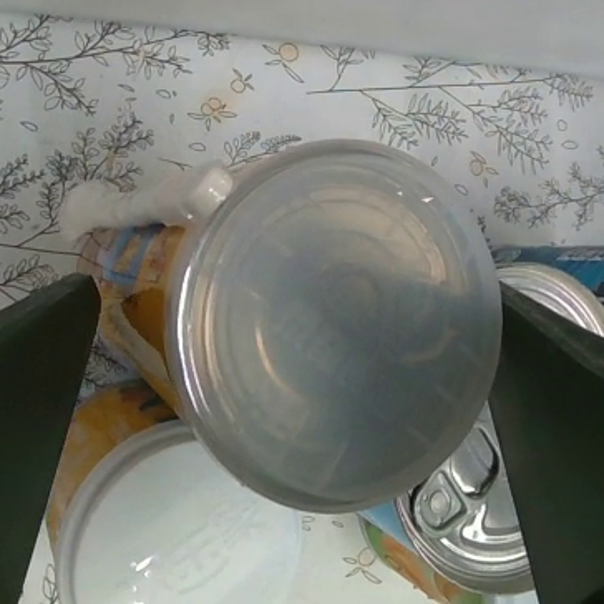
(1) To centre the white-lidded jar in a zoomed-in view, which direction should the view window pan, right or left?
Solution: left
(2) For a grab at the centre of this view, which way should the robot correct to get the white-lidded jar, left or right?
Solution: left
